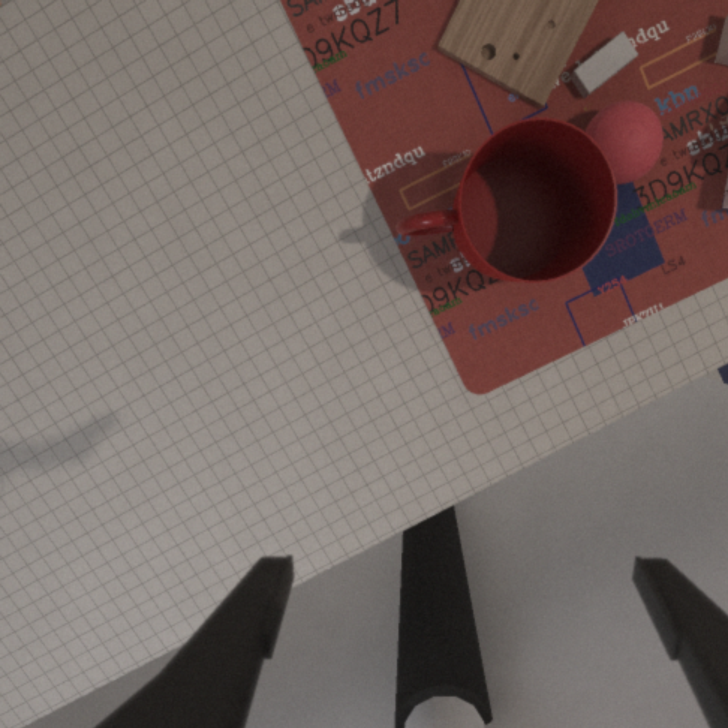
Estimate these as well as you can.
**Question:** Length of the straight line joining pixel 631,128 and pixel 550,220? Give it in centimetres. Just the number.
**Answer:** 9.0

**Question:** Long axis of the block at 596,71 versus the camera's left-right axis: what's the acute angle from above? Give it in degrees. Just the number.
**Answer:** 38

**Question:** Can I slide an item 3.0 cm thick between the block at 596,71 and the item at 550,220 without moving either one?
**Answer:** yes

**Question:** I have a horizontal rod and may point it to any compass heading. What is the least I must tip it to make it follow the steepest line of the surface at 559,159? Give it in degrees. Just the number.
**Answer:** 89

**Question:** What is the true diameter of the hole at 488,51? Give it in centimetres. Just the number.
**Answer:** 1.1

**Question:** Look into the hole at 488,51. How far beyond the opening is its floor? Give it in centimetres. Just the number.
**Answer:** 0.8

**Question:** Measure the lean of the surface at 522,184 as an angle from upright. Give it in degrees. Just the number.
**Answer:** 90

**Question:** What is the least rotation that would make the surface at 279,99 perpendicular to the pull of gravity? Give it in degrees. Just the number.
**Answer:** 0

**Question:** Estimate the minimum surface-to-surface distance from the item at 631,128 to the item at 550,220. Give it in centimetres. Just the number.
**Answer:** 1.6

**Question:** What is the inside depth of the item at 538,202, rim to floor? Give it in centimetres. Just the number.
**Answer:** 11.5

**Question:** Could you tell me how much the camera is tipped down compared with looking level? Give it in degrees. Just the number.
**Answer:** 82

